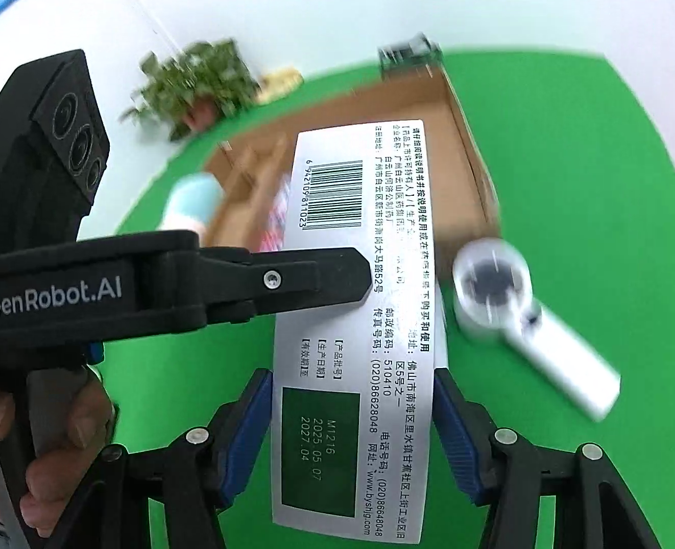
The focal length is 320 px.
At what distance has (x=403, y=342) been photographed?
0.350ft

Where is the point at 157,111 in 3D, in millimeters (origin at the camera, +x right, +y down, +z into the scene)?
(-680, -623, 923)

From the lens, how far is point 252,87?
3.015ft

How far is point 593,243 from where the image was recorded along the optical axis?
0.720ft

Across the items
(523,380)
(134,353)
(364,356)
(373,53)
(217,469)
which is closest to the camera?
(217,469)

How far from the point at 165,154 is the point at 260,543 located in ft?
4.216

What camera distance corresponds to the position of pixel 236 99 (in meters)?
0.940

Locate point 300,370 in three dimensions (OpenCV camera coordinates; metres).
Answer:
(-0.014, 0.035, 0.113)

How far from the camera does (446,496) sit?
0.566 feet

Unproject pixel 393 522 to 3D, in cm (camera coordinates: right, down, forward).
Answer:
(2.0, 9.3, 9.0)

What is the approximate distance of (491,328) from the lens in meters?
0.197

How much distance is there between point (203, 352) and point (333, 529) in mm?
306

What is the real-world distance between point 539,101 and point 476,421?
507mm

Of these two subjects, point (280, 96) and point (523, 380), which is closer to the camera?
point (523, 380)

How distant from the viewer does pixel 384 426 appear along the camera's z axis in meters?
0.101

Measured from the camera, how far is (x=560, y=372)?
17.0 cm

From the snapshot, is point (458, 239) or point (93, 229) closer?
point (458, 239)

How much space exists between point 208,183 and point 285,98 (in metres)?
0.593

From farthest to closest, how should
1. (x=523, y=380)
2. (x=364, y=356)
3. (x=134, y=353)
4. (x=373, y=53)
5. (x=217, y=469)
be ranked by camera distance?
1. (x=373, y=53)
2. (x=134, y=353)
3. (x=523, y=380)
4. (x=364, y=356)
5. (x=217, y=469)

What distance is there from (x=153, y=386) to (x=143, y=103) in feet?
3.601

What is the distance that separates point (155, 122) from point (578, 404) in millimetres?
1386

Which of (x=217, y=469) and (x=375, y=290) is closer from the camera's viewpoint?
(x=217, y=469)

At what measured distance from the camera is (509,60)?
0.478 meters
